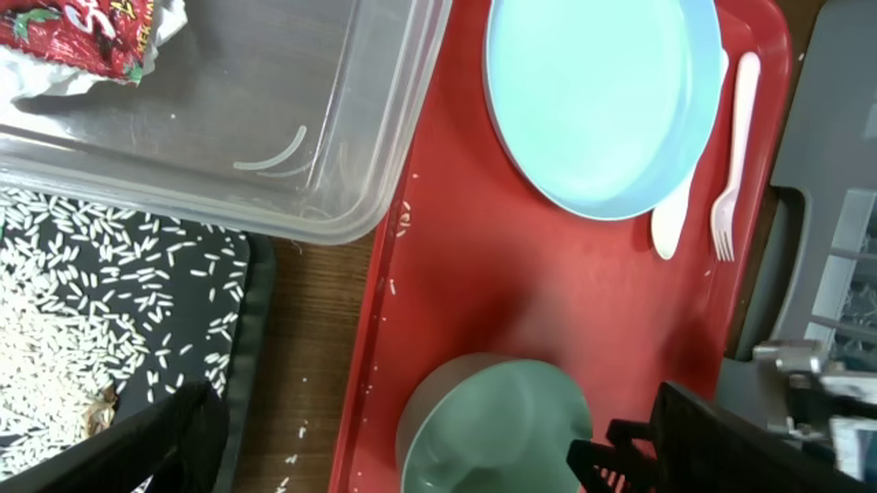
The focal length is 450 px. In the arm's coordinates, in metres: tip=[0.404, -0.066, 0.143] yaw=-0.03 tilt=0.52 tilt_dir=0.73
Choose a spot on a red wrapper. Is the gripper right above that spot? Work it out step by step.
Red wrapper: at (89, 32)
Spot straight below the gripper: (324, 281)
Error right in the image ~ -0.087 m
Error up in the image ~ 0.102 m
Image right, in the arm's axes = (cos(yaw), sin(yaw)) = (cos(-0.03), sin(-0.03)) = (1.000, -0.030)
Image up, in the arm's axes = (-sin(yaw), cos(yaw)) = (0.030, 1.000)
Move = error right * image right + error up * image up = -0.087 * (1.000, -0.030) + 0.102 * (0.030, 1.000) = (-0.084, 0.105) m
Target = tip + move = (0.404, -0.066) + (-0.084, 0.105) = (0.320, 0.039) m
Distance to move = sqrt((-0.084)**2 + 0.105**2) = 0.134 m
Lined up (within 0.02 m)? 0.134 >= 0.02, so no
